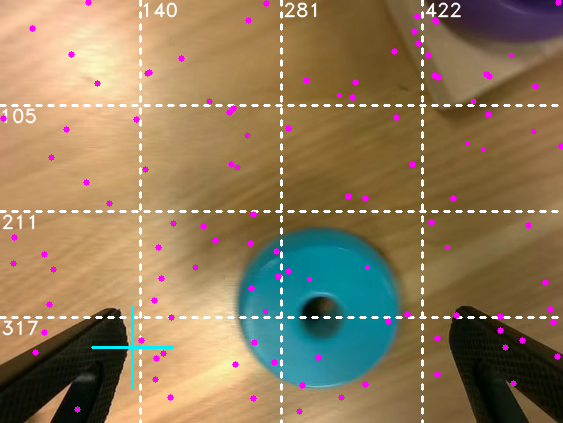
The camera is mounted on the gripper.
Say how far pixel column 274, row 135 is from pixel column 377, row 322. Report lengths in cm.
8.1 cm
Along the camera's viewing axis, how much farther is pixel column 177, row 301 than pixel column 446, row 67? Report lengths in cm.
3.2 cm
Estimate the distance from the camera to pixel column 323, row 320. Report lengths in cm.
13.7 cm
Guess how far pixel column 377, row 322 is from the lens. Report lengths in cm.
12.7 cm
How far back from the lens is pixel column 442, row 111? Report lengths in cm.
13.4 cm
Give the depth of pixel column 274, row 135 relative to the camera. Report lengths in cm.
13.5 cm
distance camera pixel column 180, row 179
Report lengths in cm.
13.7 cm
